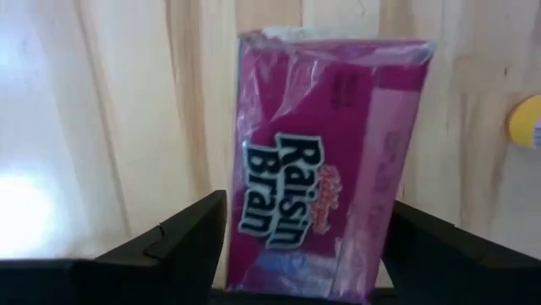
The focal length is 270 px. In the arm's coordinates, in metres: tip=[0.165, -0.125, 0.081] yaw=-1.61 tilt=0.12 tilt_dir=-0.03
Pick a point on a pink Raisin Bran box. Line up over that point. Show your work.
Pink Raisin Bran box: pixel (330, 91)
Spot straight below the gripper: (298, 203)
Gap right in the image ≈ 0.002 m
Gap up in the image ≈ 0.043 m
Image right, in the arm's axes = (cos(yaw), sin(yaw)) = (cos(-1.61), sin(-1.61)) = (-0.039, -0.999)
Image up, in the arm's axes = (-sin(yaw), cos(yaw)) = (0.999, -0.039)
Move = gap right × image right + gap up × image up = 0.002 × (-0.039, -0.999) + 0.043 × (0.999, -0.039) = (0.043, -0.004) m
Goal = tip + move = (0.165, -0.125) + (0.043, -0.004) = (0.208, -0.129) m
Distance to move = √(0.043² + (-0.004)²) = 0.043 m
Lined up before the move (within 0.02 m)? 0.043 ≥ 0.02, so no
